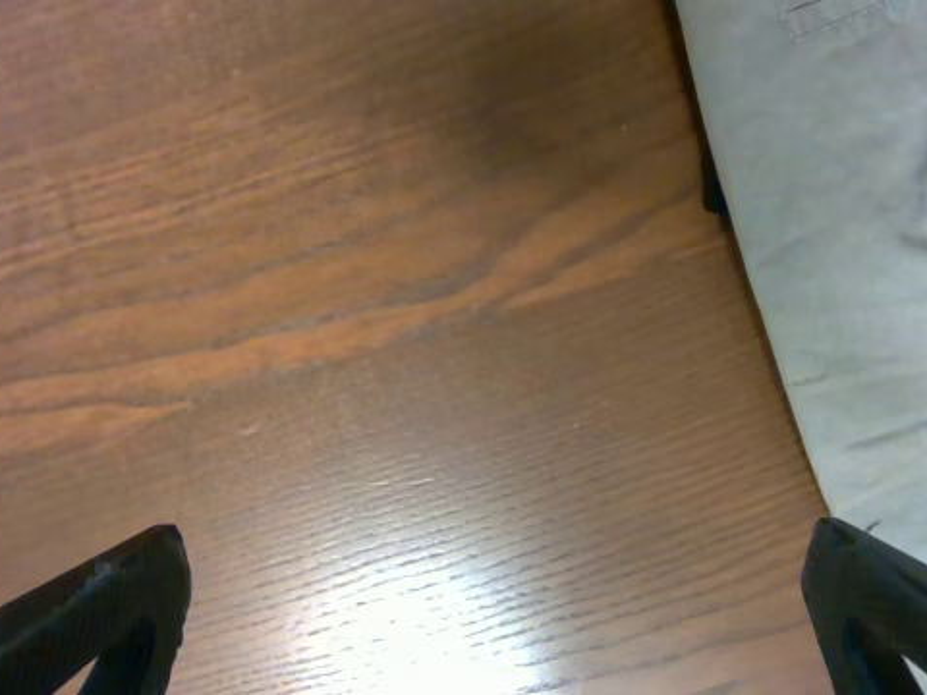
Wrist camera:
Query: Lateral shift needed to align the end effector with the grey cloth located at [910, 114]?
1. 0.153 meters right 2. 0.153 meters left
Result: 1.
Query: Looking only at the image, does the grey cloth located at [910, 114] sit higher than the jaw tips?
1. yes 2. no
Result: 1.
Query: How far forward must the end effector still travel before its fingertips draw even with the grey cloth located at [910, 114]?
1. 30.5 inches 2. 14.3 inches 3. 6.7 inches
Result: 3.
